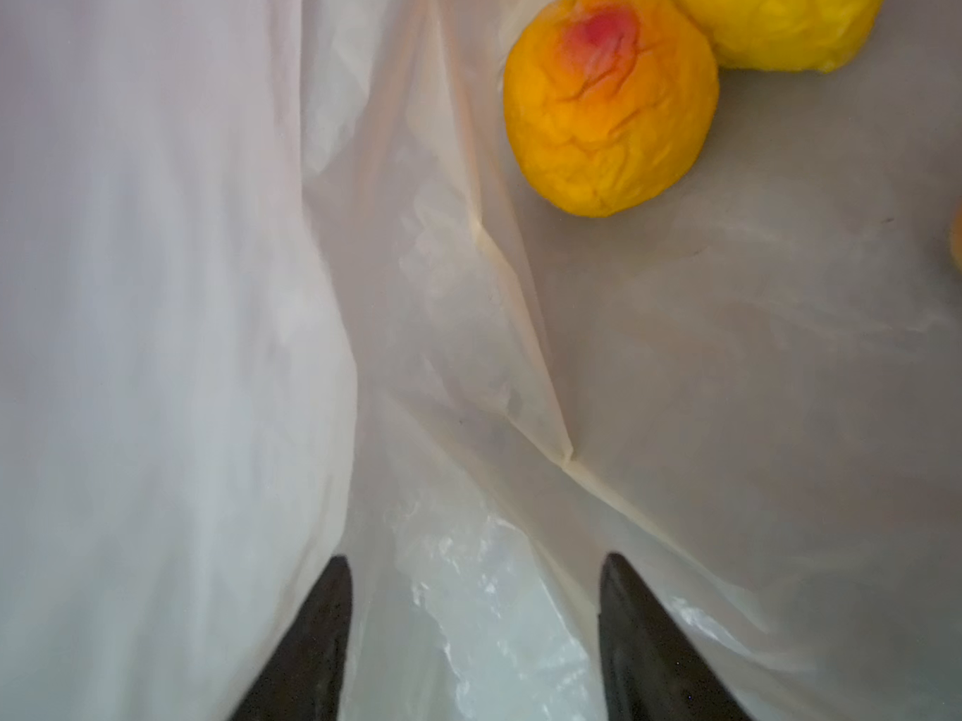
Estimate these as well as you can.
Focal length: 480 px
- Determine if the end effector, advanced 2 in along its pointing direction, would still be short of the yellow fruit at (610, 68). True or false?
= true
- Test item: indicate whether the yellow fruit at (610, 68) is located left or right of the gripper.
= right
